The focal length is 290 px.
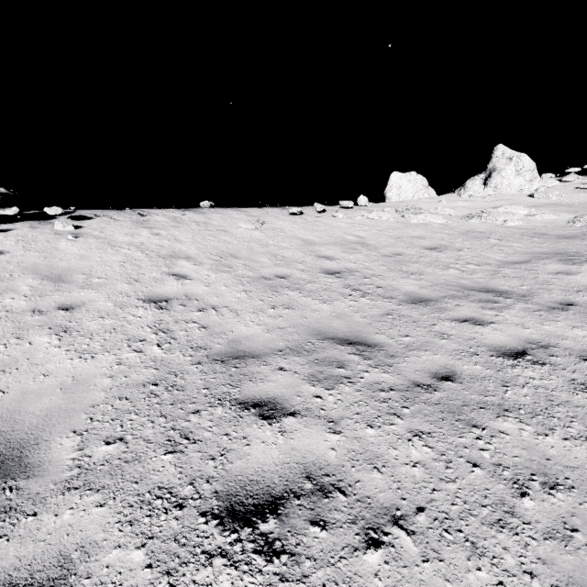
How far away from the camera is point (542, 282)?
6910 mm

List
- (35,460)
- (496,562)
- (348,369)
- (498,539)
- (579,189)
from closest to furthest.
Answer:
1. (496,562)
2. (498,539)
3. (35,460)
4. (348,369)
5. (579,189)

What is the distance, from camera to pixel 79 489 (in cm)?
229

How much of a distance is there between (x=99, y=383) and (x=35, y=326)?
6.14 ft

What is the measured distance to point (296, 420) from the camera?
9.80 feet

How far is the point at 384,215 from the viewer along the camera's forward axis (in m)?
12.7

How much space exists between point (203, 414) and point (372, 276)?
5544 millimetres

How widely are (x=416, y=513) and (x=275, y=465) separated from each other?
1124mm

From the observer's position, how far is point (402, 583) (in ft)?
5.81

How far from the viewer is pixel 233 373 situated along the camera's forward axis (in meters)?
3.75

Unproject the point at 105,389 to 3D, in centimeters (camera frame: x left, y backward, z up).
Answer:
(220, -342, -112)

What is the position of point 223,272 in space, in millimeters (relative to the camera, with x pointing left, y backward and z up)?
(1626, -6801, 478)

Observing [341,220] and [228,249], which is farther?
[341,220]

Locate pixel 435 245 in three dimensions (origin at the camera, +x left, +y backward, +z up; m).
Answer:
(-4.73, -9.80, 1.61)

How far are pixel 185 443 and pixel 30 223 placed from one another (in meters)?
9.72

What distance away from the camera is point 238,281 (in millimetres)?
6484

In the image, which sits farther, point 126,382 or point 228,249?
point 228,249

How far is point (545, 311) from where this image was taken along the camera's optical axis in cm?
550

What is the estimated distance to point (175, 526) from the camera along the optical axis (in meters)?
2.05

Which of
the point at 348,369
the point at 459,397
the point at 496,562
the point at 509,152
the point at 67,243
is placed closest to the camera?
the point at 496,562

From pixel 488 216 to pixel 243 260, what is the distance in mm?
11177

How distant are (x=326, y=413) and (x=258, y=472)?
3.10 ft

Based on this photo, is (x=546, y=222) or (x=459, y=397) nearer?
(x=459, y=397)
